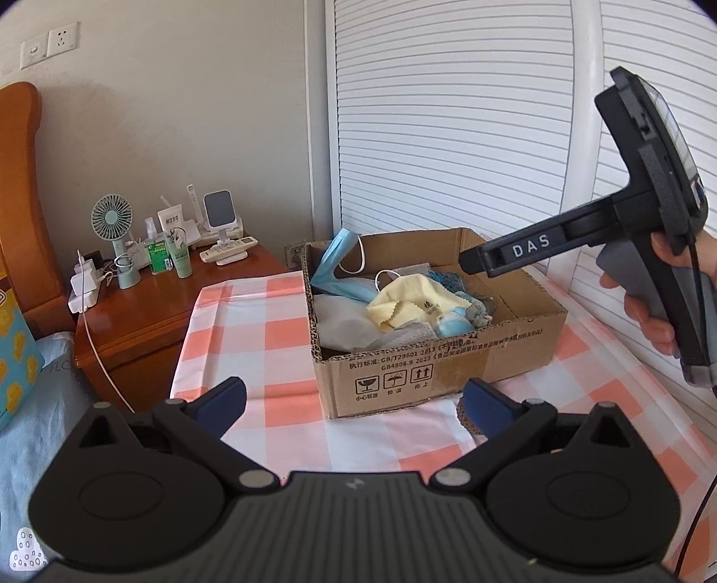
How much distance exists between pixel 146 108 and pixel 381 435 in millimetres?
890

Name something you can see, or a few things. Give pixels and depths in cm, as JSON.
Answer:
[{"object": "wooden nightstand", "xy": [148, 310], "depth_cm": 54.3}, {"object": "pink-and-white checked cloth", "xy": [251, 323], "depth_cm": 41.4}, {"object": "small fan", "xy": [114, 224], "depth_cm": 56.4}, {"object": "cardboard box", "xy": [430, 363], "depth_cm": 27.1}, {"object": "blue face mask", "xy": [326, 271], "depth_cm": 43.0}]

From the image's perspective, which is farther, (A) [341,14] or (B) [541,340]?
(A) [341,14]

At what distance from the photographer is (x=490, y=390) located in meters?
0.107

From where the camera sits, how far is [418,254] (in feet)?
1.611

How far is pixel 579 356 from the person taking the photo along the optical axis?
33.0 centimetres

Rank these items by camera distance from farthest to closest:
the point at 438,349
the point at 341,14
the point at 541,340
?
the point at 341,14, the point at 541,340, the point at 438,349

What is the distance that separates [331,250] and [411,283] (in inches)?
4.30

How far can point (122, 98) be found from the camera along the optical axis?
568 mm

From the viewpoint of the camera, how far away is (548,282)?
1.566ft

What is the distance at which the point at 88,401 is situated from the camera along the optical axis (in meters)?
0.440

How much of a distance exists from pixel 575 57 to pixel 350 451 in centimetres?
58.8

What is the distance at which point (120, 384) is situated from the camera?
496 millimetres

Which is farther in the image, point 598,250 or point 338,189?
point 338,189

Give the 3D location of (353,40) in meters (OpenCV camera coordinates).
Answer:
(-0.004, -0.696, 0.703)

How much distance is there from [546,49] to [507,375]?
1.688 ft

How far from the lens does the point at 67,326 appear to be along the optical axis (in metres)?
0.522

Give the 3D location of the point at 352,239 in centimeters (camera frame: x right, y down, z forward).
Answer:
(-0.3, -7.7, 42.7)
